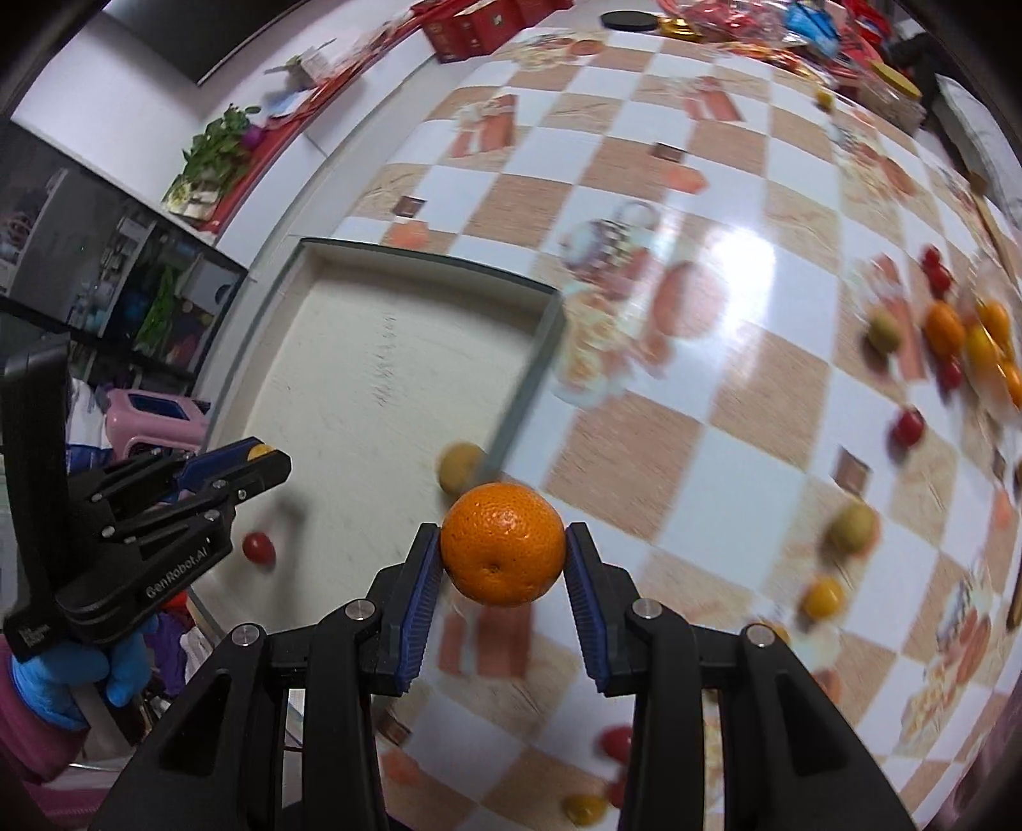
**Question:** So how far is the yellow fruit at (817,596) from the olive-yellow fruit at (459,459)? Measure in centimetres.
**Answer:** My estimate is 19.6 centimetres.

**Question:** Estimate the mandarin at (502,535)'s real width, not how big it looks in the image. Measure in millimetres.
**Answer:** About 36 millimetres, judging by the image.

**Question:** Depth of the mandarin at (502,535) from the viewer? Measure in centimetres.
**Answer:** Close to 10.5 centimetres.

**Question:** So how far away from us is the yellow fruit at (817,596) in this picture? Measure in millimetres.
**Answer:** 134 millimetres.

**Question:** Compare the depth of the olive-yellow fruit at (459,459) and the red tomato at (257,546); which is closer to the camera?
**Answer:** The olive-yellow fruit is closer to the camera.

